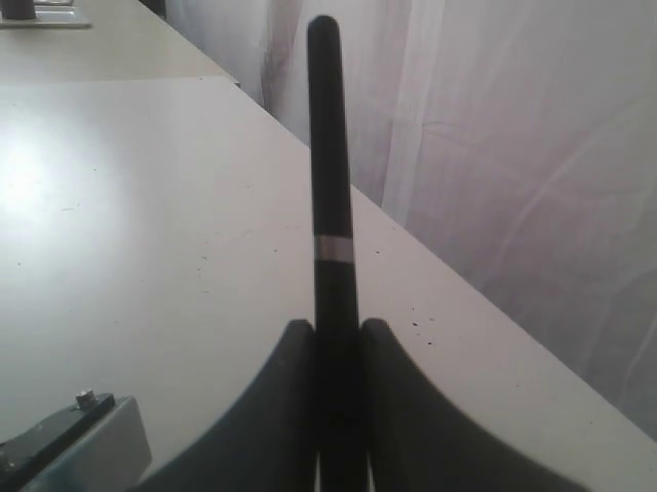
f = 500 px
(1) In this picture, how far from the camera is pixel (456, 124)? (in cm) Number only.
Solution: 58.5
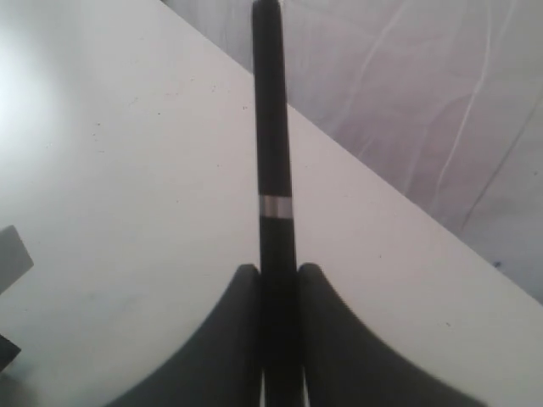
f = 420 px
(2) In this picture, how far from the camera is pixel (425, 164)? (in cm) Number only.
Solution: 49.2
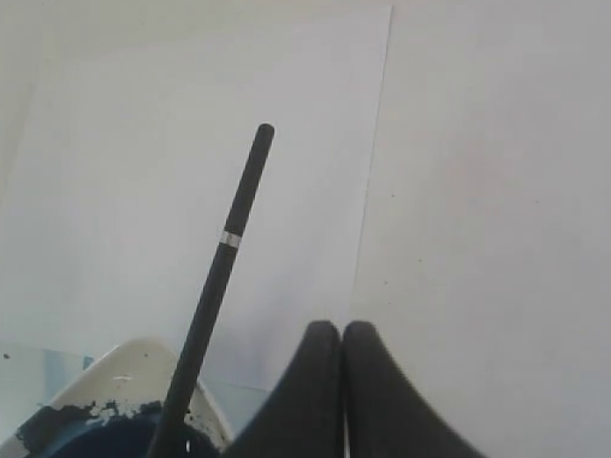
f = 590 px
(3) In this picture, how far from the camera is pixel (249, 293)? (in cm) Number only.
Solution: 31.5
